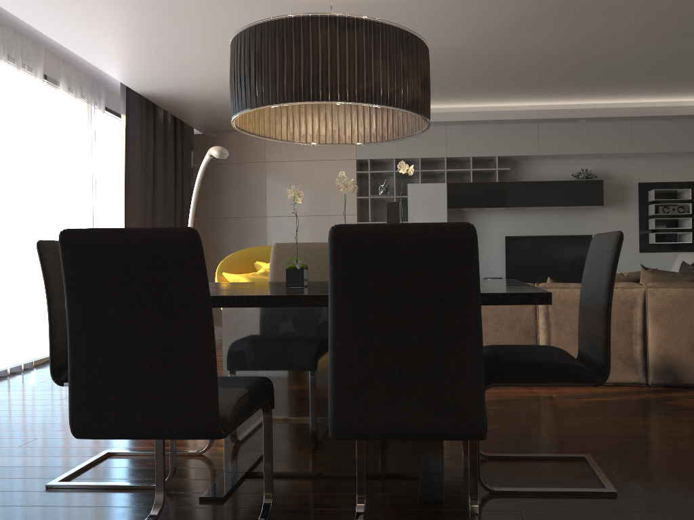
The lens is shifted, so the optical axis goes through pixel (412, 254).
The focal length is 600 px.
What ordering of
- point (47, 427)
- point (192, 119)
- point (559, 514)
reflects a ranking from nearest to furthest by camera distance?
point (559, 514)
point (47, 427)
point (192, 119)

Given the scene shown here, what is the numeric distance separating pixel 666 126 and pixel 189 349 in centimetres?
705

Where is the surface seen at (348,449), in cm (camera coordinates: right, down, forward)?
(-26, 79, 239)

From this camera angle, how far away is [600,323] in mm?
2191

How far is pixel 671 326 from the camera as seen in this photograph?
3.79m

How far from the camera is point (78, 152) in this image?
5651 millimetres

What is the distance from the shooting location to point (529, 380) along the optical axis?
2.18 meters

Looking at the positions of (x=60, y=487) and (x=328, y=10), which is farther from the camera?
(x=328, y=10)

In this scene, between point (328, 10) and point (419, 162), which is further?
point (419, 162)

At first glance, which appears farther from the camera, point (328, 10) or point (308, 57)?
point (328, 10)

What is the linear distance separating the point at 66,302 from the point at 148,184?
17.3 ft

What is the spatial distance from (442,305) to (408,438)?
1.18ft

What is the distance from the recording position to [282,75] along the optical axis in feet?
6.76

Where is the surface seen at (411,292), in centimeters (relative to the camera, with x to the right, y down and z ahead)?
(0, 10, 149)

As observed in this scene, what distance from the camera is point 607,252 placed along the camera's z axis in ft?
7.29

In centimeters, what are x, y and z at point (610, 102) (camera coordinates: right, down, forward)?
(239, -183, 718)

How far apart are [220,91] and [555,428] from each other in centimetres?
452

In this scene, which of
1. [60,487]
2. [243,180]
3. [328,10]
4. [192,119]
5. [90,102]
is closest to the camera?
[60,487]

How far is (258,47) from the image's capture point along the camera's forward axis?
2.10 meters

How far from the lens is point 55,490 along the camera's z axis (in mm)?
2284

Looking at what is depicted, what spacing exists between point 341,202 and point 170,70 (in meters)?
2.83

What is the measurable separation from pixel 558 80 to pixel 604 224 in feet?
7.40

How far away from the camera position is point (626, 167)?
25.2 ft
